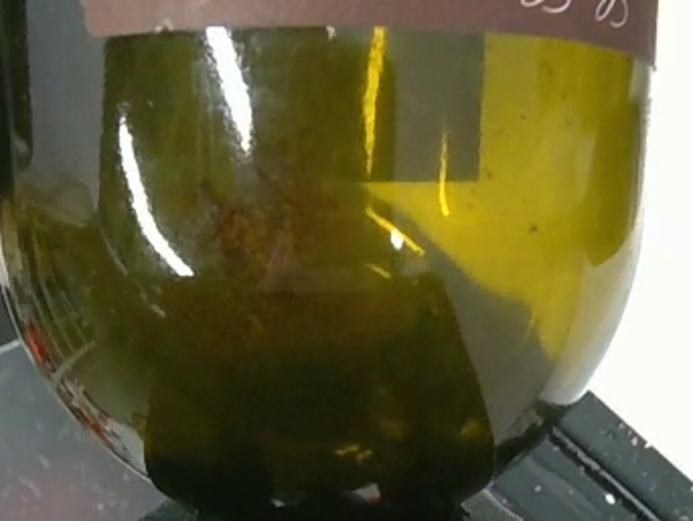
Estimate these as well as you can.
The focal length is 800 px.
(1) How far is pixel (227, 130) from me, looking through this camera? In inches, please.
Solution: approx. 2.8 inches
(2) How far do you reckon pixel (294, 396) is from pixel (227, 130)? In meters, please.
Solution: approx. 0.025 meters
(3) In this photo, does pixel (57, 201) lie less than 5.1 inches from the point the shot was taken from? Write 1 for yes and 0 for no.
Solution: 1
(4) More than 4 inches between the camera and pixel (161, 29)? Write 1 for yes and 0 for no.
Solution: 0
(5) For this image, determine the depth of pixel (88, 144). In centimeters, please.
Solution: approx. 7.7 centimeters
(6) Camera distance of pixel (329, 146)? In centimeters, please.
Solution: approx. 7.1 centimeters
